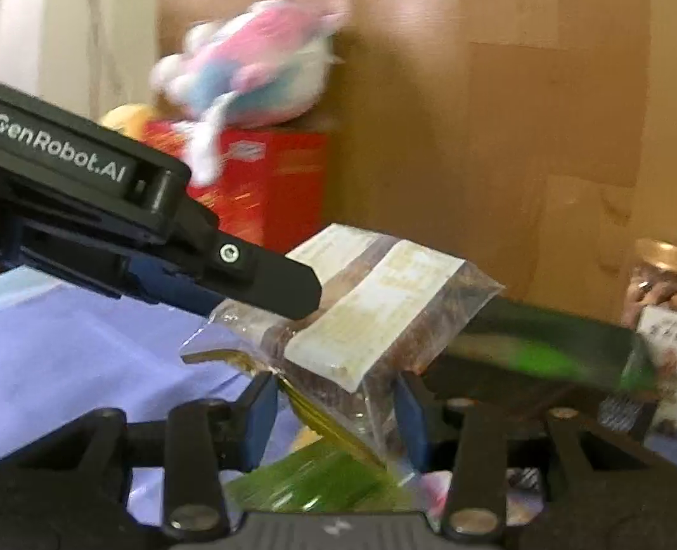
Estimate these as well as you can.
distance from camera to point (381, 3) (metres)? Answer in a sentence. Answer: From the viewpoint of this photo, point (381, 3) is 0.455m away.
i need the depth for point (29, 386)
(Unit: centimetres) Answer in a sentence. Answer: Point (29, 386) appears at a camera distance of 31.7cm.
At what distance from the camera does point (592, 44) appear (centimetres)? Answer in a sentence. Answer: Point (592, 44) appears at a camera distance of 35.4cm.
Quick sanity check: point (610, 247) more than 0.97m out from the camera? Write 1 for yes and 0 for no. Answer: 0
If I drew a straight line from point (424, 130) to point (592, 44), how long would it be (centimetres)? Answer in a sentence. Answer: The distance of point (424, 130) from point (592, 44) is about 19.8cm.
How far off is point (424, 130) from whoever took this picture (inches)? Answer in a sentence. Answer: The estimated depth of point (424, 130) from the camera is 18.7in.
